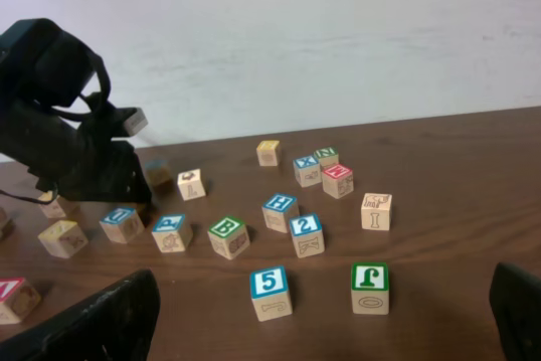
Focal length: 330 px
the green block @ (369, 274) width, estimated: 3 centimetres
the red-edged block @ (18, 295) compared to the arrow block @ (188, 180), nearer: The red-edged block
the green block @ (369, 274) camera depth: 27 centimetres
